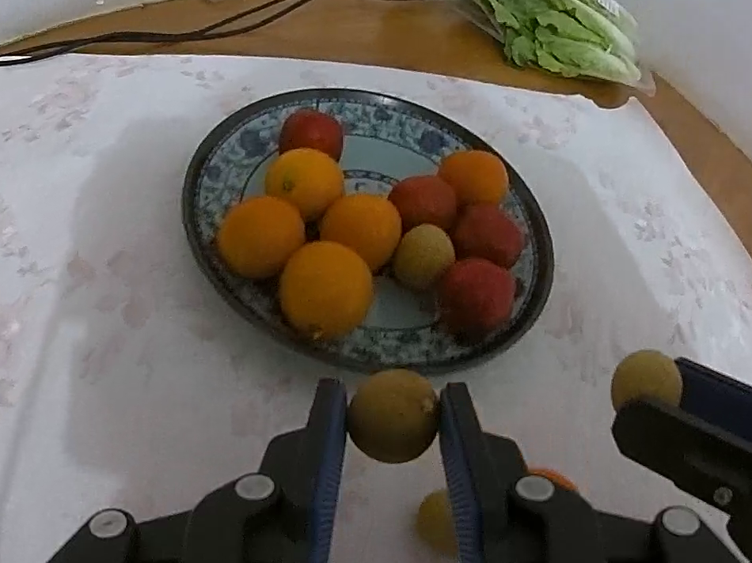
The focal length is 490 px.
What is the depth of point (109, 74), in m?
0.262
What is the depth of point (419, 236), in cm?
19.7
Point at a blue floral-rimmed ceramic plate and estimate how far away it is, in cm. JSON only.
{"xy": [396, 138], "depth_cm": 26.9}
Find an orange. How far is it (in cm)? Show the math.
Pixel: (260, 232)
Endpoints: (230, 269), (287, 203)
Span in pixels = sqrt((287 - 230)^2 + (269 - 203)^2) = 87 px
Actual span: about 3.2 cm
Depth = focal length * actual span / span in pixels = 490 * 3.2 / 87 = 18.0 cm
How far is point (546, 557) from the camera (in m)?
0.061
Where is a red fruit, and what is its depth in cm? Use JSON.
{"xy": [484, 232], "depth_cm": 20.5}
